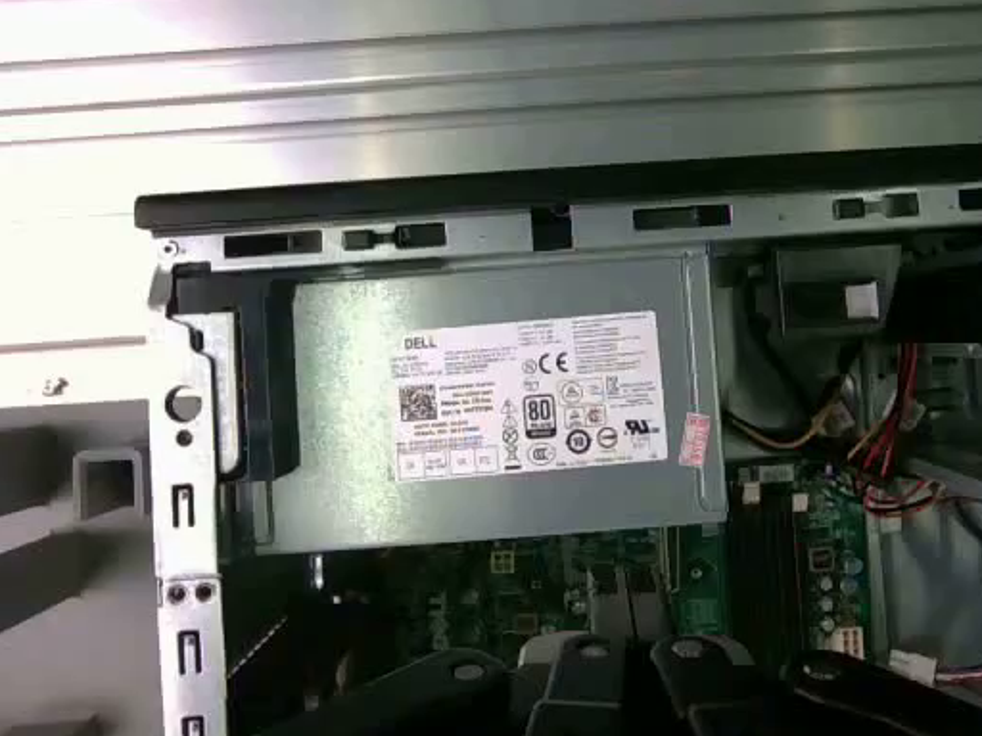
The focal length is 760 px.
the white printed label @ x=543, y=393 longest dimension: 75 mm
